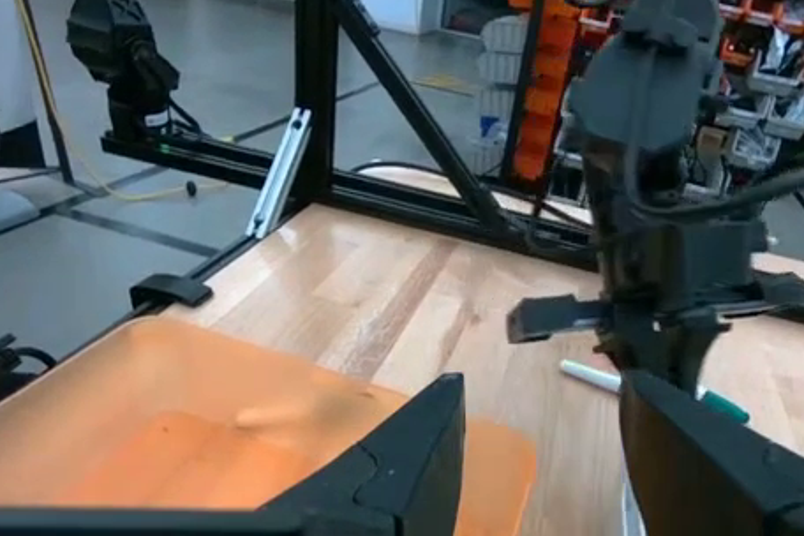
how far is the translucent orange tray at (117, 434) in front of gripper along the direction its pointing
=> 7.8 in.
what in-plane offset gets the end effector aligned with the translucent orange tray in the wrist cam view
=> 9.2 in to the left, then 5.7 in down.
